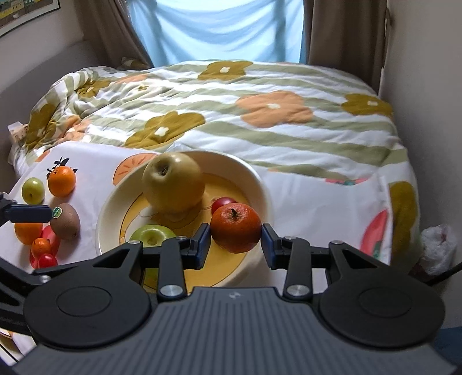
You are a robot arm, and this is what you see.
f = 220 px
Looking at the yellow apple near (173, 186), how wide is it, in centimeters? 6.9 centimeters.
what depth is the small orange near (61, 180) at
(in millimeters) 273 millimeters.
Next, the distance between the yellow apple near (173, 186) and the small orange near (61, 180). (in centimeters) 23.3 centimeters.
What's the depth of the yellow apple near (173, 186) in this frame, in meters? 0.213 meters.
